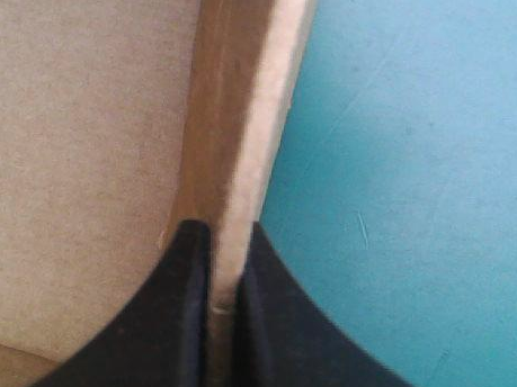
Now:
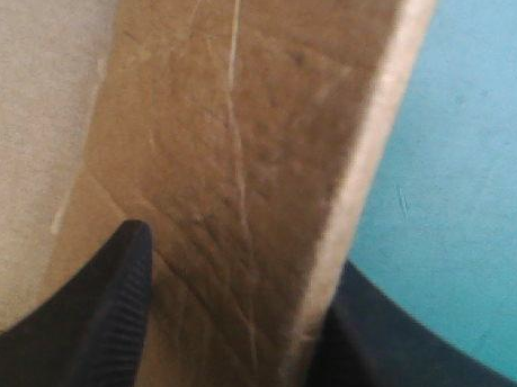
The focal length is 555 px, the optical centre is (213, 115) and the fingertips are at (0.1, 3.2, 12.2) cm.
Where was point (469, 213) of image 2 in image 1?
[423, 236]
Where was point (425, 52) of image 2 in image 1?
[373, 90]
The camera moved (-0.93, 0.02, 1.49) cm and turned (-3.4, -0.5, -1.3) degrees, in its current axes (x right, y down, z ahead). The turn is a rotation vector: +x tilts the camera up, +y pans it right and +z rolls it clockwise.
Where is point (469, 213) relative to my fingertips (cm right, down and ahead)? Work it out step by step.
In image 1: (423, 236)
Lens distortion: small
With the camera's turn undone = (423, 236) rotated by (3.4, 0.5, 1.3) degrees = (424, 207)
Shift in x = 424 - 469 = -45 px
Pixels from centre = 424 - 213 = 211 px
Depth = (focal length * move right - pixels from centre * move ahead) / shift = (555 * (-0.93) - 211 * 1.49) / (-45) = (-516.15 - 314.39) / (-45) = -830.54 / (-45) = 18.5 cm
Right of the camera = (x - centre x) * depth / focal length = (469 - 213) * 18.5 / 555 = 8.5 cm
Down from the camera = (y - centre y) * depth / focal length = (213 - 115) * 18.5 / 555 = 3.3 cm
Offset = (right, down, depth) - fingertips = (8.5, 3.3, 18.5) - (0.1, 3.2, 12.2) = (8.4, 0.1, 6.3) cm
Between the fingers? no
